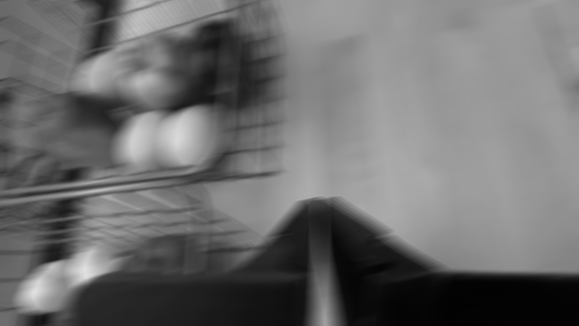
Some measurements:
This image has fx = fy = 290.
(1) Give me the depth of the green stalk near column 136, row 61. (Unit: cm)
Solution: 28.7 cm
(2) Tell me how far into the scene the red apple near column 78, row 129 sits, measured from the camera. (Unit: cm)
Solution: 27.5 cm
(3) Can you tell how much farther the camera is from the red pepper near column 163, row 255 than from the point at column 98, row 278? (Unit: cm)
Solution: 18.1 cm
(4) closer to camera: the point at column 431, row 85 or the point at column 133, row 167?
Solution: the point at column 431, row 85
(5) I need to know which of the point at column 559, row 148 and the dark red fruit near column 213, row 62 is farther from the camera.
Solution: the dark red fruit near column 213, row 62
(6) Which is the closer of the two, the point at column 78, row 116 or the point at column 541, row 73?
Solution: the point at column 541, row 73
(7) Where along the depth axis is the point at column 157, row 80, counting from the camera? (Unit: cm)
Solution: 28.1 cm
